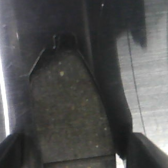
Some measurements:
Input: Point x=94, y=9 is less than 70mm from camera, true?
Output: no
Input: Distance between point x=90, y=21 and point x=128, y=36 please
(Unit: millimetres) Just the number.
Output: 21
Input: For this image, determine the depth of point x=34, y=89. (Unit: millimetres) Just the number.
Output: 123
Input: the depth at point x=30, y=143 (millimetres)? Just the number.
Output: 136
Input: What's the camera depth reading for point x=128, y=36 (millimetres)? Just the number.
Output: 135
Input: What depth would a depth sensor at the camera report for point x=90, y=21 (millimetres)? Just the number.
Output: 131
